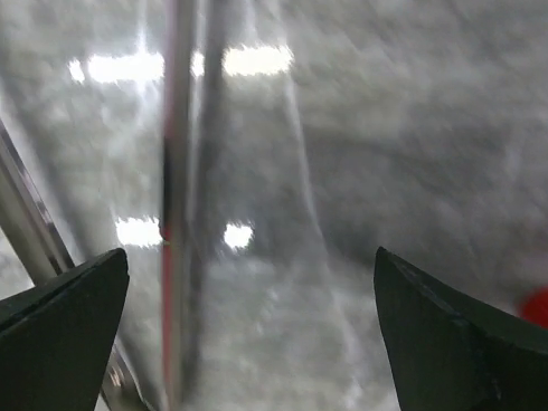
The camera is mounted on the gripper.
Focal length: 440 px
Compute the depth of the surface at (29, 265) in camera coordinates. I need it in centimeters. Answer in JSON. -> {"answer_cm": 17.7}
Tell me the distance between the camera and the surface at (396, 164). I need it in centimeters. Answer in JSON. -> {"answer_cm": 14.2}
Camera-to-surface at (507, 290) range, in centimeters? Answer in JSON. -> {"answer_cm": 15.0}
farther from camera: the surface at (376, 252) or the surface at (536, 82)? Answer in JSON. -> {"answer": "surface at (376, 252)"}
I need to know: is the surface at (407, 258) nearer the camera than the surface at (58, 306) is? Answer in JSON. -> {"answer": false}
